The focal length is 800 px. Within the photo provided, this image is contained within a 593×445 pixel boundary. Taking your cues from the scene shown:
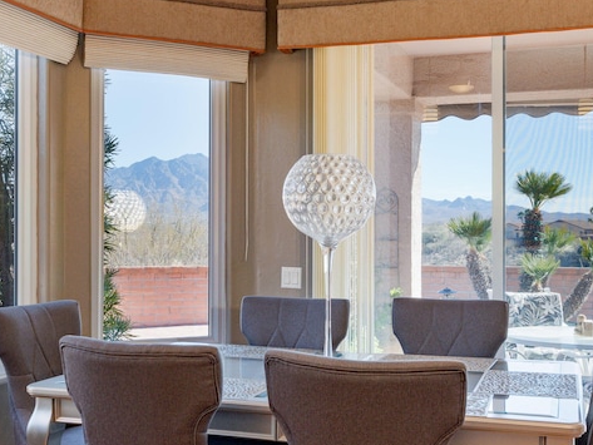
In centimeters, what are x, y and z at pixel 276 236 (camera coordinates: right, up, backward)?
(-10, -7, -394)

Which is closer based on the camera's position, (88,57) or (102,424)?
(102,424)

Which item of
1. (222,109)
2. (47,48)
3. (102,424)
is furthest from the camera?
(222,109)

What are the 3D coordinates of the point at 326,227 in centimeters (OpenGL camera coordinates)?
(9, -1, -238)

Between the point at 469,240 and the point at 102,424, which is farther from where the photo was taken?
the point at 469,240

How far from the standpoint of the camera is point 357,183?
7.84ft

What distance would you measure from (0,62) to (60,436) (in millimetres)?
1558

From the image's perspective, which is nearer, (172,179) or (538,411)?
(538,411)

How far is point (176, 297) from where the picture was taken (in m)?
3.90

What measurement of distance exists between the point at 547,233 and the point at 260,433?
6.53 feet

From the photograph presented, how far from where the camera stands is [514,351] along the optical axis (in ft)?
11.9

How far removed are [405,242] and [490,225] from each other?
0.41 m

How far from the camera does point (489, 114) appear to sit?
370 cm

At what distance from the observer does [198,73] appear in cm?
382

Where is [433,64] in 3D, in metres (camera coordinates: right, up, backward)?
(0.64, 0.74, -3.77)

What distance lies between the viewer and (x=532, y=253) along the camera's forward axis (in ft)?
11.9

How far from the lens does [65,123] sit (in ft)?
11.7

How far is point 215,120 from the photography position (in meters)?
3.98

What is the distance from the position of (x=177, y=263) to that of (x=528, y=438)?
2.33 meters

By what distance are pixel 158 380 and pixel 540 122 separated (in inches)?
94.4

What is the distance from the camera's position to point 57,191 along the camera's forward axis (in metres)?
3.51

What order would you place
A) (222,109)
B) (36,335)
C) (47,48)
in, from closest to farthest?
(36,335) < (47,48) < (222,109)

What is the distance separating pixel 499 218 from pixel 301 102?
1.10m
